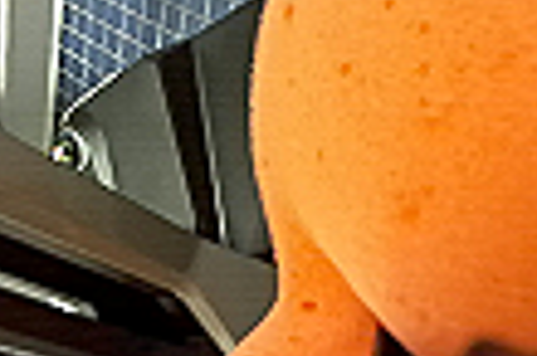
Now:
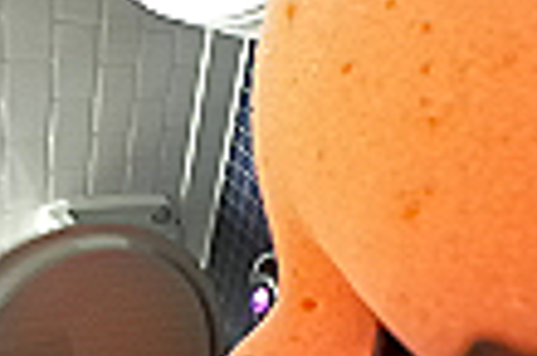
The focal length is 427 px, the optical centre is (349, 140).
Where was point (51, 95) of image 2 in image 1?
out of view
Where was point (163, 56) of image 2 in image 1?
out of view
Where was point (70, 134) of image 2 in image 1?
out of view
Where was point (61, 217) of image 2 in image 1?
out of view
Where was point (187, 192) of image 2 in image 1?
[6, 83]
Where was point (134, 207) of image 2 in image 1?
out of view
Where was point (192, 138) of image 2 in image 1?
[2, 15]
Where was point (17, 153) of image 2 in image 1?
out of view
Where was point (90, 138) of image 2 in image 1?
out of view
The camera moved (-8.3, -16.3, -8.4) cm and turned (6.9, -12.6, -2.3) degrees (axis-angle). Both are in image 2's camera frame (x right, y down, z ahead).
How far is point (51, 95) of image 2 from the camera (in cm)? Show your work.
In image 1: out of view, so can't triangulate
Depth by eye ≈ 84.3 cm
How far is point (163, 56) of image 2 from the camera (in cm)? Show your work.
In image 1: out of view, so can't triangulate
Depth by eye ≈ 97.6 cm
